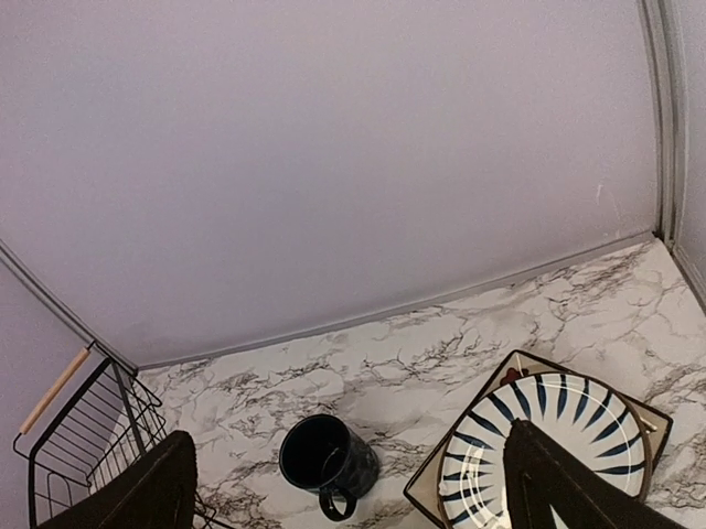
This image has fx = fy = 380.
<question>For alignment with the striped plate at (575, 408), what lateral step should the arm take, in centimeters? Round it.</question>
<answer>right by 23 centimeters</answer>
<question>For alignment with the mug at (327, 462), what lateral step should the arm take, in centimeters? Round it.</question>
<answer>left by 2 centimeters</answer>
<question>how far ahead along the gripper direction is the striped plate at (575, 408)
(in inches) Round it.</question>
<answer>6 inches</answer>
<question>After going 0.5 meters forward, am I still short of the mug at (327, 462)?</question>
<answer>no</answer>
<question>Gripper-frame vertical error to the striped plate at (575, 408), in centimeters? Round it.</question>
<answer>down by 18 centimeters</answer>
